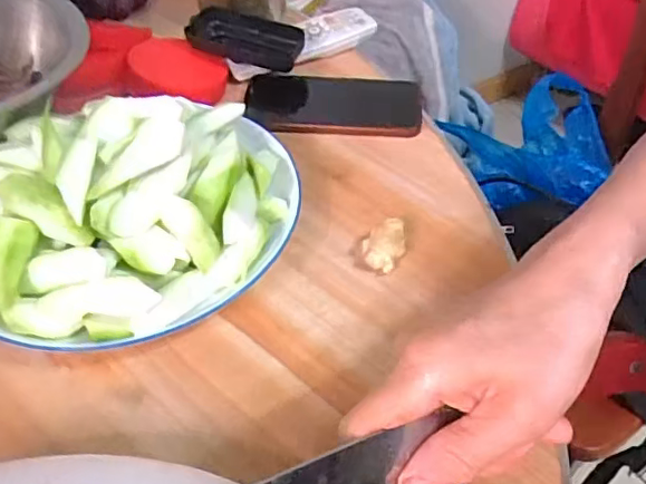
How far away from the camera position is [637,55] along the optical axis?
3.071ft

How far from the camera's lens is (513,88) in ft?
5.79

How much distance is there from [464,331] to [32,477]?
0.757 ft

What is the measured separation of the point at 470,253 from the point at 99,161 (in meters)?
0.26

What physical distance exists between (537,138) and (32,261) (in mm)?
666

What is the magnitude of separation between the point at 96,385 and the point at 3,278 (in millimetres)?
83

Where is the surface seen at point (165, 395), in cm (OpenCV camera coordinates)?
(-9.5, 9.4, 39.7)

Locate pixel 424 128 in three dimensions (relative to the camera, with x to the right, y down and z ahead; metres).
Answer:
(0.092, -0.102, 0.566)

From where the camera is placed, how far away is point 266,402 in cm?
39.1

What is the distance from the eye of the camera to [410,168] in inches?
21.09

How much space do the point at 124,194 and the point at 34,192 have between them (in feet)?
0.17

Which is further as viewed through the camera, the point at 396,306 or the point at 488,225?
the point at 488,225

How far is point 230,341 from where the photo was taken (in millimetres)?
423

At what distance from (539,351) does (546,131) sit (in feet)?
2.23

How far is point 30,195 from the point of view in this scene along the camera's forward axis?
412 mm

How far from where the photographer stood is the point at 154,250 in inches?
16.26

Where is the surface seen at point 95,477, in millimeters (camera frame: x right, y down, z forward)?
(-113, 118, 329)

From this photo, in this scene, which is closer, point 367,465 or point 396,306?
point 367,465

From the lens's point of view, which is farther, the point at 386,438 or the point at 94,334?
the point at 94,334

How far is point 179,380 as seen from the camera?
0.40 meters

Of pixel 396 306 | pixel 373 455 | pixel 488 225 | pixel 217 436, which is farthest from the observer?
pixel 488 225

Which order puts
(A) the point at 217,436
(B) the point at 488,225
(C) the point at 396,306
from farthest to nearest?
(B) the point at 488,225, (C) the point at 396,306, (A) the point at 217,436

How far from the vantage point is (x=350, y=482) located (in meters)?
0.25
